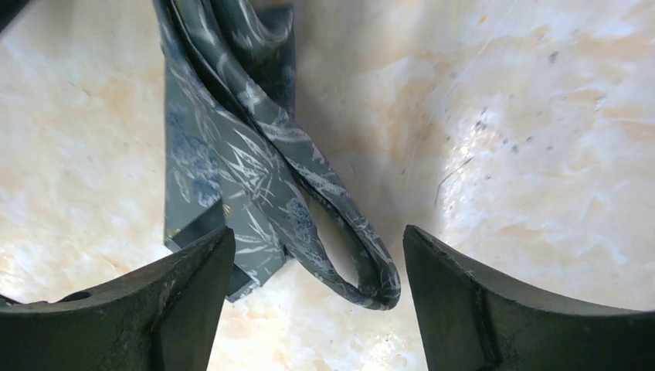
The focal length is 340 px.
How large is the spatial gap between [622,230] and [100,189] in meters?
0.295

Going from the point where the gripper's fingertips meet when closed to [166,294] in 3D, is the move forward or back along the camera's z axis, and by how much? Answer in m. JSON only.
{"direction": "back", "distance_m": 0.064}

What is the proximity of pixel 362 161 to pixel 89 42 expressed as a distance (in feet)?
0.547

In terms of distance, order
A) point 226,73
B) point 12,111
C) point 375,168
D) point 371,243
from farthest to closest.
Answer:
point 12,111 → point 375,168 → point 371,243 → point 226,73

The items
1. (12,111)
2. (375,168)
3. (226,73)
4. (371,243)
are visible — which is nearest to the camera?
(226,73)

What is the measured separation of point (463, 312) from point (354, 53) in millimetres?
126

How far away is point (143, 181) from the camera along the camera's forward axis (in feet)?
0.667

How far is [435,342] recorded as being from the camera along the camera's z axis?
109 millimetres

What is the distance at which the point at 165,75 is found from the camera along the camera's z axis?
0.566ft

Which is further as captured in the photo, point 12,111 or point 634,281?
point 12,111

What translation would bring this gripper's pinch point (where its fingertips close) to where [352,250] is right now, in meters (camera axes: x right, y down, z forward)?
(0.016, 0.011, 0.020)

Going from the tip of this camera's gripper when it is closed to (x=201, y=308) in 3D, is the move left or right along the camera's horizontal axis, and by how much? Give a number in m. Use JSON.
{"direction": "left", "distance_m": 0.037}

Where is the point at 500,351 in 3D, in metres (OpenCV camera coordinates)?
(0.036, 0.034, 0.070)

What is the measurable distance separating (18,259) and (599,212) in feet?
1.206

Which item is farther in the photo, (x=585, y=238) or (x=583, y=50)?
(x=585, y=238)

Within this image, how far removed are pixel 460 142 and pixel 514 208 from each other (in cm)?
4.4

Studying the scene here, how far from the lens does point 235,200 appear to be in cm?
17.1

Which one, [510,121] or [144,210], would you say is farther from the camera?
[144,210]

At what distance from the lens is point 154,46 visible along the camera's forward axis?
7.06 inches

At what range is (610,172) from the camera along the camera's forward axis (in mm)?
157

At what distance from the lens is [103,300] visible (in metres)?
0.068

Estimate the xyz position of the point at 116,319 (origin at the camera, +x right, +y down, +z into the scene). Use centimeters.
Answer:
(-4.1, 2.6, 6.4)

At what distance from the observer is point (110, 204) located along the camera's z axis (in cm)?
21.2

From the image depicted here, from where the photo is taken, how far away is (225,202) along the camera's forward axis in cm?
17.6

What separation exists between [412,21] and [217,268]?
5.43 inches

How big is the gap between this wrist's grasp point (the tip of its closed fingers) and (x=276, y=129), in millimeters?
49

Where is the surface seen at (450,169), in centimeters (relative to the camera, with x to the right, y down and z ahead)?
(6.3, -0.9, 17.0)
